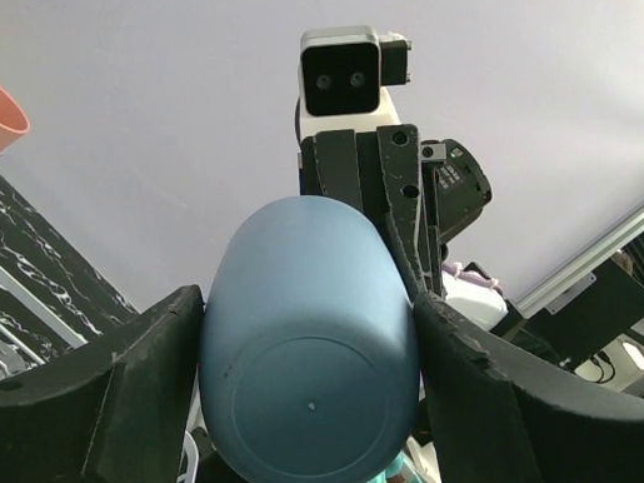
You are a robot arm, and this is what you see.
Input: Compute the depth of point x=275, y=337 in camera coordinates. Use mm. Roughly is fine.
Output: about 114 mm
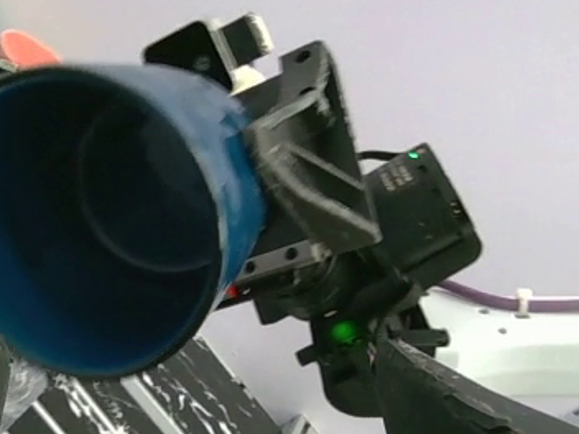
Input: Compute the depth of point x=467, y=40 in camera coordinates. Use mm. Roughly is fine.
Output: about 751 mm
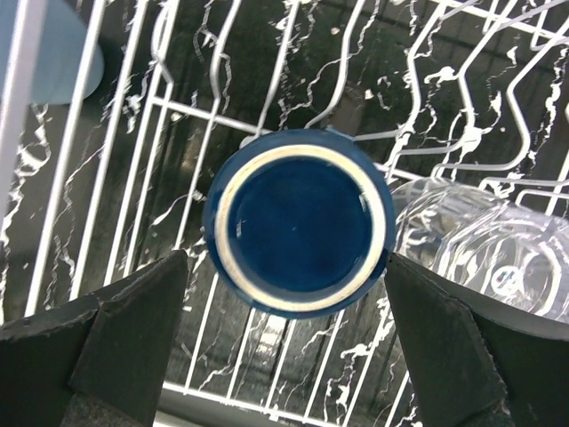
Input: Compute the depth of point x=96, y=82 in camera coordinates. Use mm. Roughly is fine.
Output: about 239 mm
